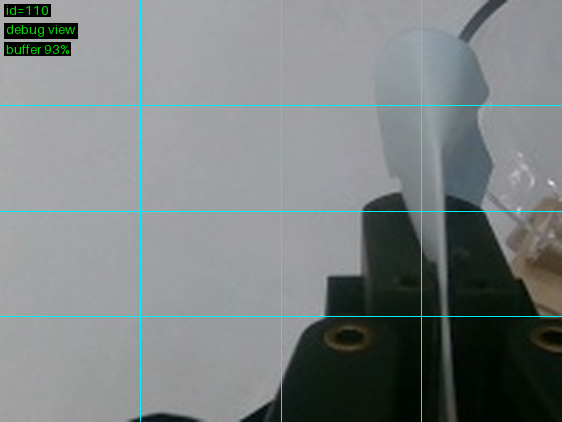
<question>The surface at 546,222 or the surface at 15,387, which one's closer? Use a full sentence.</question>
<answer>Of the surface at 546,222 and the surface at 15,387, the one nearer the lens is the surface at 546,222.</answer>
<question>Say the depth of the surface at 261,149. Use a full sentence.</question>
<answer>In camera coordinates, the surface at 261,149 has a depth of 10.6 in.</answer>
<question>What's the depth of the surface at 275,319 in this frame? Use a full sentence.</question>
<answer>The depth at the surface at 275,319 is 9.6 in.</answer>
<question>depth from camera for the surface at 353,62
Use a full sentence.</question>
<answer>The depth of the surface at 353,62 is 10.9 in.</answer>
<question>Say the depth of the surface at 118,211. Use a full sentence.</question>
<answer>From where the picture was taken, the surface at 118,211 is about 10.6 in away.</answer>
